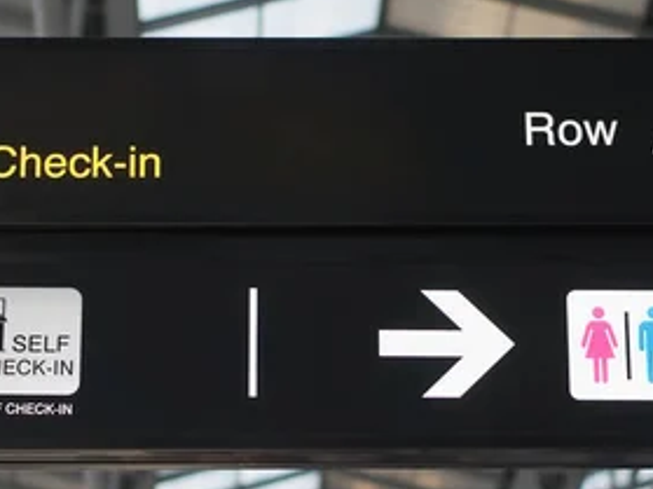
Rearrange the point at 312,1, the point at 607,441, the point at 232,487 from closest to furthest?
the point at 607,441
the point at 312,1
the point at 232,487

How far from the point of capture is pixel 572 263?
18.1ft

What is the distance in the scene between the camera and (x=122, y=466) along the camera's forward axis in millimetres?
5457

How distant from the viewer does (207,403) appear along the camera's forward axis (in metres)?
5.37

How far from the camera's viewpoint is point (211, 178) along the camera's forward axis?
5.60 m

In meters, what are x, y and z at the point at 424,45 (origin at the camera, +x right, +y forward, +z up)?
(0.26, 5.77, 0.54)

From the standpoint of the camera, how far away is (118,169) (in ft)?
18.5

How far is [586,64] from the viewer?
5.75 metres

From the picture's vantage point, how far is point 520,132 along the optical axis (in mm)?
5686

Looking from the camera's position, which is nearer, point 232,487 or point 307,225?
point 307,225

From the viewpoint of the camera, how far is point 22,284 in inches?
216

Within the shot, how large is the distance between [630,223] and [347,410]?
903 mm

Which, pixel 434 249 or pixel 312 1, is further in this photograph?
pixel 312 1

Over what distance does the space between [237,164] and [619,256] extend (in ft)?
3.34

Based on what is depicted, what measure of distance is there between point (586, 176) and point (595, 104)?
214 millimetres

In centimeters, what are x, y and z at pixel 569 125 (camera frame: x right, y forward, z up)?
(64, 569, 32)

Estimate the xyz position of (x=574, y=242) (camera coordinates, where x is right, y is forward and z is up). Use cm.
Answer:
(64, 556, 1)

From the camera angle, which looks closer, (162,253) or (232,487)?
(162,253)

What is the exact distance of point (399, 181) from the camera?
18.4 ft

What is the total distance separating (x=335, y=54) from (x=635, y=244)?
0.94m

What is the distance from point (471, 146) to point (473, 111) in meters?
0.10

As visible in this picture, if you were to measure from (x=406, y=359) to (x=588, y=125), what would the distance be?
830 mm

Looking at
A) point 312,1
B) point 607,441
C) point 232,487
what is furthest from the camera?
point 232,487
